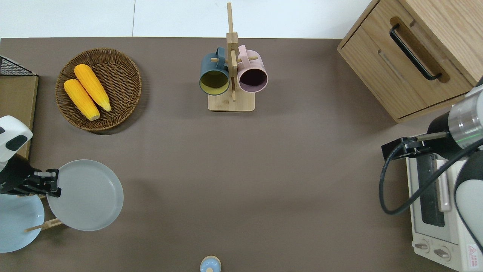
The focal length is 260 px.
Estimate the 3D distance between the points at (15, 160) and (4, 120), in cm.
7.5
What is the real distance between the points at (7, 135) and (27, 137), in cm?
2.7
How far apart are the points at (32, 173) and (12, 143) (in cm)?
8.8
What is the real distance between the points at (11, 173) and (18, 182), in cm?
2.7
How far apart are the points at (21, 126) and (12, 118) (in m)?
0.033
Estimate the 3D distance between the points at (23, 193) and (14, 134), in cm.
17.0
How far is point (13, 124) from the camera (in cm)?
46.5
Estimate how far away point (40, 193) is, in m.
0.583
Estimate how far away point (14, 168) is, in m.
0.478
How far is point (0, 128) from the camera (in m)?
0.455
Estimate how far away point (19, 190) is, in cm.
53.8
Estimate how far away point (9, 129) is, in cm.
45.8
